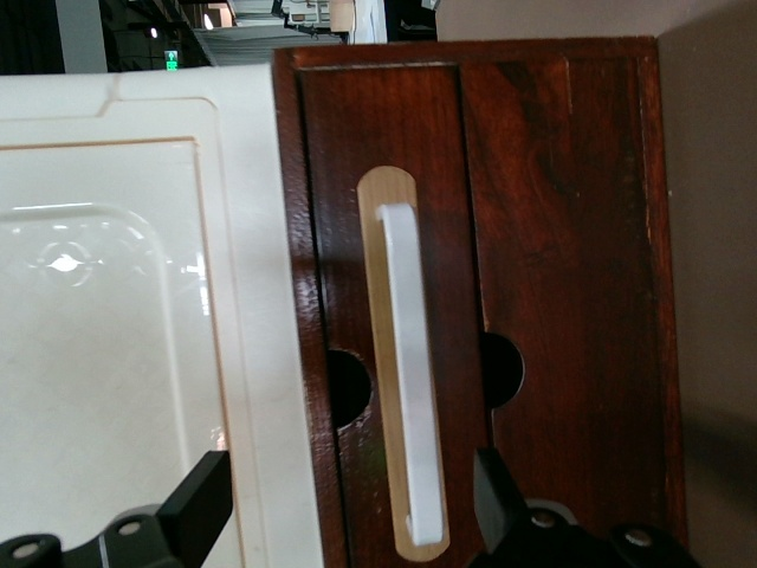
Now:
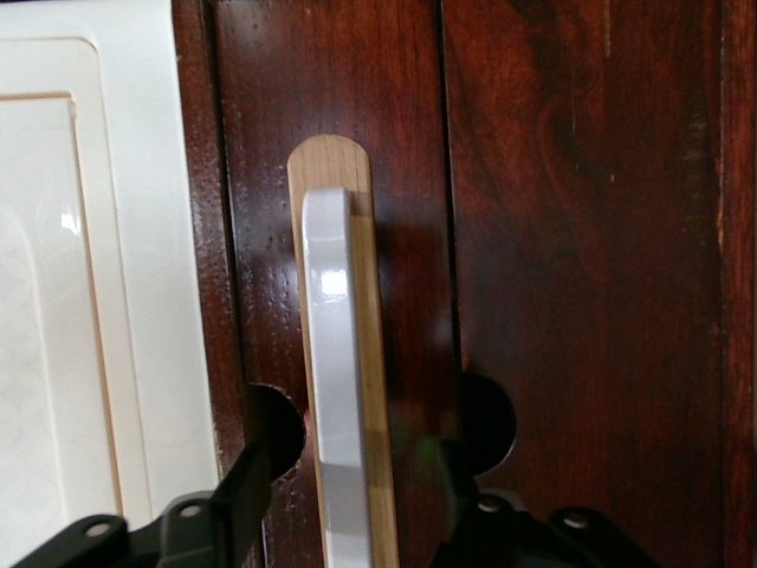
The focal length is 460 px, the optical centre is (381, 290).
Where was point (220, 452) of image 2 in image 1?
[309, 403]
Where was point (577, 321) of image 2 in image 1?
[560, 292]
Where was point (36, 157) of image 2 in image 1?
[167, 185]
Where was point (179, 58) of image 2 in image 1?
[277, 112]
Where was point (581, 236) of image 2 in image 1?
[560, 233]
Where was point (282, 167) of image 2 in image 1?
[353, 189]
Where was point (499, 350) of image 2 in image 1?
[509, 315]
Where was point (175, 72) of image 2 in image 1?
[274, 122]
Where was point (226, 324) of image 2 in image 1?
[312, 305]
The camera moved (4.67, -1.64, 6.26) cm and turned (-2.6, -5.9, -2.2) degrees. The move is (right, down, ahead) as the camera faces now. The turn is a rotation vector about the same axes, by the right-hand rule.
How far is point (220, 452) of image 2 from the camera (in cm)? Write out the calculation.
In image 1: (309, 403)
Lens distortion: small
Without the rotation = (309, 403) rotated by (2.6, 5.9, 2.2) degrees = (354, 378)
Parallax in x = 354 - 220 = 134 px
Pixels from centre = 354 - 381 = -27 px
Depth = (focal length * move right - pixels from centre * move ahead) / parallax = (460 * 4.67 - (-27) * 6.26) / 134 = (2148.2 - (-169.02)) / 134 = 2317.22 / 134 = 17.3 cm
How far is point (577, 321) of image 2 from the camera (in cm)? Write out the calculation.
In image 1: (560, 292)
Lens distortion: small
Without the rotation = (560, 292) rotated by (2.6, 5.9, 2.2) degrees = (617, 279)
Parallax in y = 279 - 321 = -42 px
Pixels from centre = 279 - 290 = -11 px
Depth = (focal length * move down - pixels from centre * move ahead) / parallax = (460 * (-1.64) - (-11) * 6.26) / (-42) = (-754.4 - (-68.86)) / (-42) = -685.54 / (-42) = 16.3 cm
